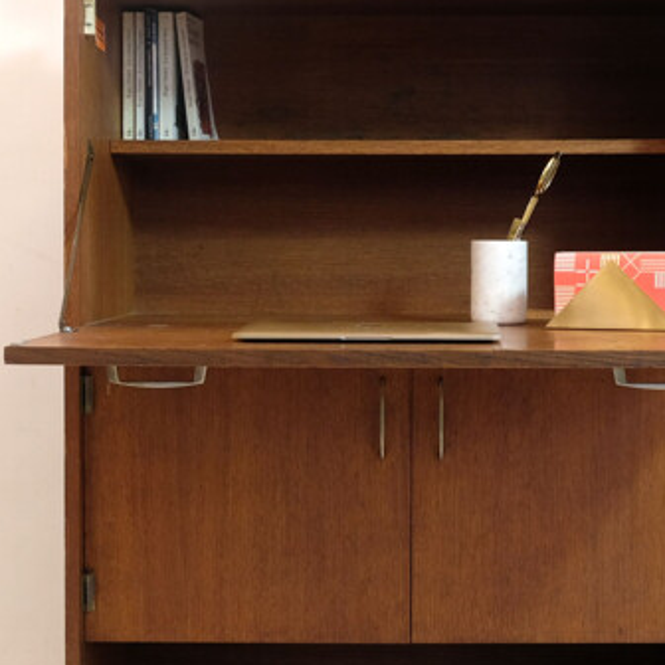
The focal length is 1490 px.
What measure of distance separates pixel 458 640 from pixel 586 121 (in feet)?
3.16

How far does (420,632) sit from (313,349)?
1.98 feet

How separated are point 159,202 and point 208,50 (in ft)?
0.95

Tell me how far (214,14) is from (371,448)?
87 centimetres

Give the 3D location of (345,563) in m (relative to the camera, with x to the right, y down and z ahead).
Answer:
(0.02, 0.36, 2.33)

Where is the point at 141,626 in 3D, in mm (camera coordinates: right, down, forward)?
(-295, 455, 2348)

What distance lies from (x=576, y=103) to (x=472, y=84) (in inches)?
7.6

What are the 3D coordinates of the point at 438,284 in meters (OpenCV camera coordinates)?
(0.19, -0.09, 2.68)

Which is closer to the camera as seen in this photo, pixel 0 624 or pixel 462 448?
pixel 462 448

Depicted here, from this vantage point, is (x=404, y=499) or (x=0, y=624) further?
(x=0, y=624)

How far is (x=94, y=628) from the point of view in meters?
2.35

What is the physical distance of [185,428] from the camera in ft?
7.67

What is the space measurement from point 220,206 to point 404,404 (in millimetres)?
609

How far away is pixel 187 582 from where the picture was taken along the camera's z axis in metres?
2.34

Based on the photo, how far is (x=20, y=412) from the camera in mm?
2907

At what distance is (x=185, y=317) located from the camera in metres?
2.69

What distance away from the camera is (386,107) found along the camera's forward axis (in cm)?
269

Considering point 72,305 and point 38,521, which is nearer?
point 72,305

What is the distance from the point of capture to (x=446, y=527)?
2317 millimetres

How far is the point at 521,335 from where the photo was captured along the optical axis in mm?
2177

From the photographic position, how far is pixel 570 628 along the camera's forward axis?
2.31 meters
